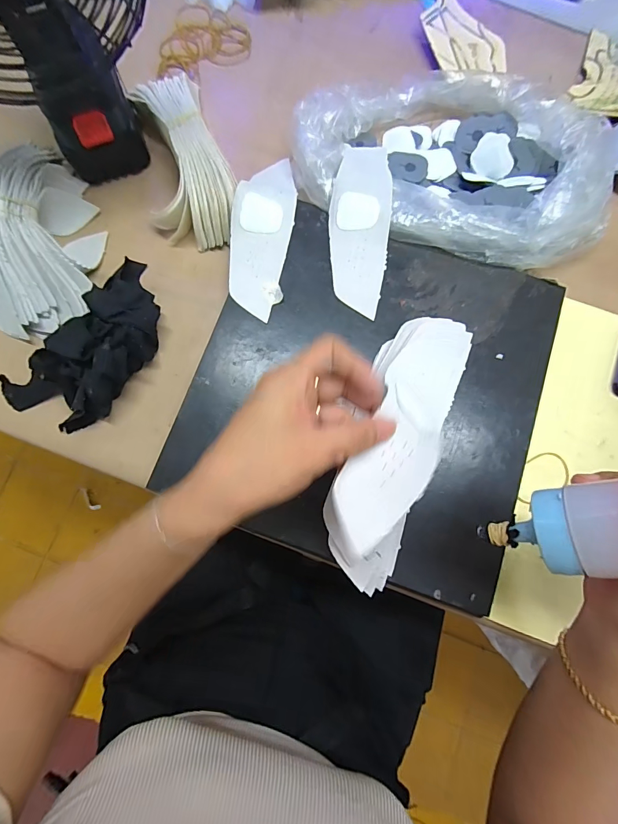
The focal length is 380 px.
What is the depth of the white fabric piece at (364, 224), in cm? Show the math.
Opposite edges: (366, 147), (353, 310)
Physical span: about 15.6 cm
Span in the image = sqrt((366 - 353)^2 + (310 - 147)^2) = 164 px
Distance from the camera = focal length * physical span / span in the image = 380 * 15.6 / 164 = 36.1 cm
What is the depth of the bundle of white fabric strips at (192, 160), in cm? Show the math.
Opposite edges: (170, 75), (205, 251)
Physical span: about 18.1 cm
Span in the image = sqrt((205 - 170)^2 + (251 - 75)^2) = 179 px
Distance from the camera = focal length * physical span / span in the image = 380 * 18.1 / 179 = 38.4 cm
